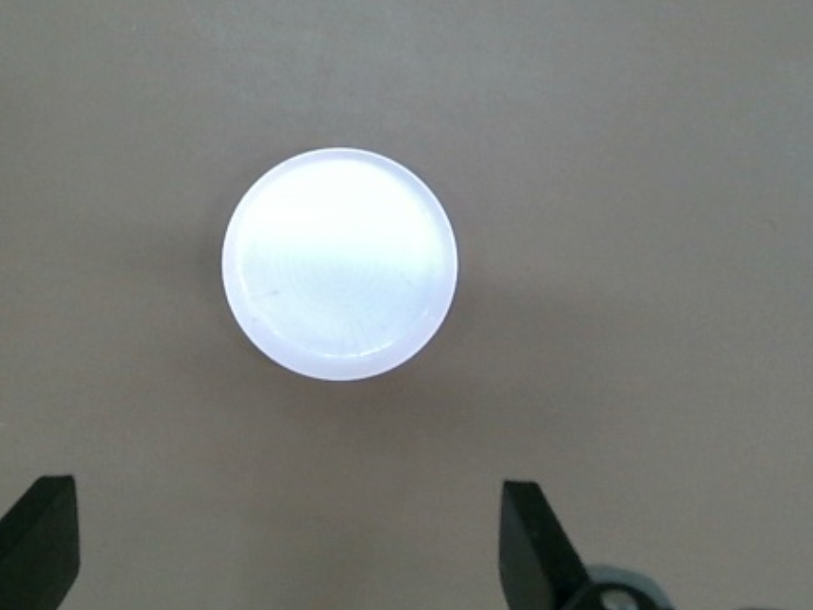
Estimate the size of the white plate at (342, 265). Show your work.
True size ≈ 18.4 cm
Opposite edges: (257, 182), (421, 345)
Size in the image = √((421 − 257)² + (345 − 182)²) = 231 px
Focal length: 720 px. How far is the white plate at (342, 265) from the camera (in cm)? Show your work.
Depth = focal length × true size / size in the image = 720 × 18.4 / 231 = 57.4 cm
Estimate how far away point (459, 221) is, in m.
0.58
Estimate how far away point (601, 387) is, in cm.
59.3
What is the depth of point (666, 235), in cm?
57.7
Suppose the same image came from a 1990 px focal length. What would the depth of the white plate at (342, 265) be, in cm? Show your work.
Depth = focal length × true size / size in the image = 1990 × 18.4 / 231 = 158.5 cm
